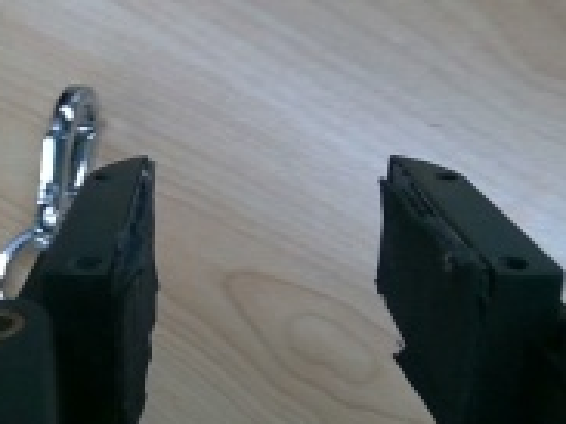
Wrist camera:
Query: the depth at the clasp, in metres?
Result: about 0.185 m
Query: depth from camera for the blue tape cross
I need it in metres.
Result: blue tape cross not visible
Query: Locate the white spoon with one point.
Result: no white spoon in view
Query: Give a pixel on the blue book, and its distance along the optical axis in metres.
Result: not visible
